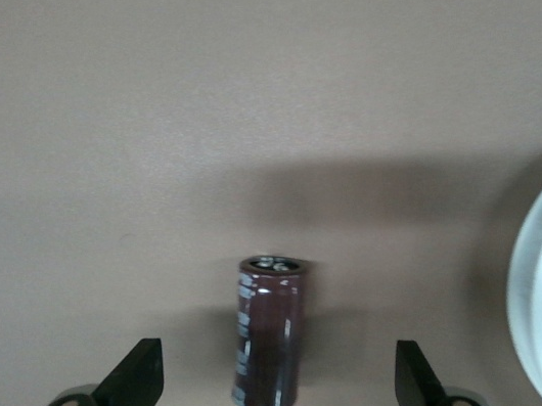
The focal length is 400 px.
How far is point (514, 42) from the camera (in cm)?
16.8
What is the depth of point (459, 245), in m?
0.179
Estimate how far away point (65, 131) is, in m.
0.186
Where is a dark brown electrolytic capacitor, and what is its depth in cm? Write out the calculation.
Pixel: (269, 335)
Edges: (237, 332), (302, 339)
Size in pixels = √((302 - 237)² + (339 - 332)²) = 65 px
Actual size ≈ 2.9 cm
Distance = focal length × actual size / size in pixels = 400 × 2.9 / 65 = 17.8 cm
